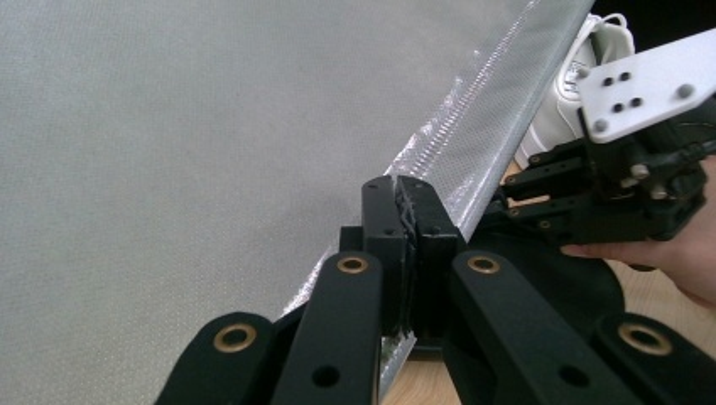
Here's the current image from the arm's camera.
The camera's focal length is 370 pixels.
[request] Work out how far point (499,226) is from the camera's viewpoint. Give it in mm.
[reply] Roughly 252 millimeters.
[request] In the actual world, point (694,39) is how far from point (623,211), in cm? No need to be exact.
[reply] Roughly 9 centimeters.
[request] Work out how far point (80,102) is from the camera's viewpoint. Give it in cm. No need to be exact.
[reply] Roughly 12 centimeters.
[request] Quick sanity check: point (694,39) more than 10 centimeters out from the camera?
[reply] Yes.
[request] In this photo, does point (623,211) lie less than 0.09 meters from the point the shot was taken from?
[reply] No.
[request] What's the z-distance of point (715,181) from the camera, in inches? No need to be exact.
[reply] Roughly 8 inches.
